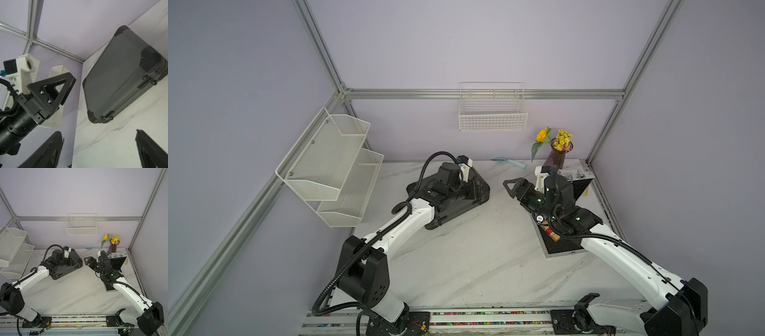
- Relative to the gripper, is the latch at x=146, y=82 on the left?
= no
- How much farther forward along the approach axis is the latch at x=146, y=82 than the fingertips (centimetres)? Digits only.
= 18.1
